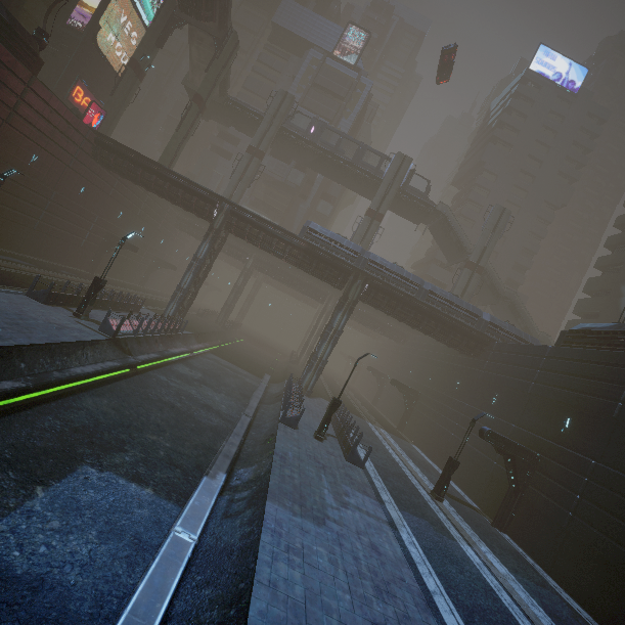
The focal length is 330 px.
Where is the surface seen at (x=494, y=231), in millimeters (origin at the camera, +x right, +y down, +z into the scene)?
(22470, -9974, 40964)

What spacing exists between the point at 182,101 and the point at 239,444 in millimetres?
71769

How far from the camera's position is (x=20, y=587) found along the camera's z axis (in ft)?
18.0

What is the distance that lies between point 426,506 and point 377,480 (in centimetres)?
266

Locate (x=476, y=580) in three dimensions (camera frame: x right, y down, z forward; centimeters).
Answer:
(578, 948, 1161)

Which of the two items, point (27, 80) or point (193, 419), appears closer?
point (193, 419)

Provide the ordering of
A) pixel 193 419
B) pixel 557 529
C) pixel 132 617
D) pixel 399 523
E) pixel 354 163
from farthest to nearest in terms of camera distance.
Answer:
pixel 354 163
pixel 557 529
pixel 193 419
pixel 399 523
pixel 132 617

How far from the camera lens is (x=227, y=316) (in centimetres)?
5014

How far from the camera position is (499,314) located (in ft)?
152

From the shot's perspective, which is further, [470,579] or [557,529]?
[557,529]

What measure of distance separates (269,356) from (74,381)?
4060 centimetres

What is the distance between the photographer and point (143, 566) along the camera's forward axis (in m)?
7.01

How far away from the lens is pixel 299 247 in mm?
28891

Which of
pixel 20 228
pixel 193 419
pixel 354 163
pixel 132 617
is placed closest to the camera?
pixel 132 617

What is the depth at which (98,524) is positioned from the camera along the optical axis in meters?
7.44

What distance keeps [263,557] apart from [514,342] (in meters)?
29.0

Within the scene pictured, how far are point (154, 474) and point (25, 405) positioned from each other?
4558 mm

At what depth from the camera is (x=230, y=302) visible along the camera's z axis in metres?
48.6

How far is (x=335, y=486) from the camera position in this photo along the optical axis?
43.7 feet

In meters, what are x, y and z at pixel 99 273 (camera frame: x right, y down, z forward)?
(-25.06, -4.56, 38.09)

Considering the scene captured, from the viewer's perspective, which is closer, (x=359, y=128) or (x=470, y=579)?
(x=470, y=579)

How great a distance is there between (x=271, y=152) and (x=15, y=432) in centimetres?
5166

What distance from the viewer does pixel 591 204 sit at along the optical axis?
77.2 metres
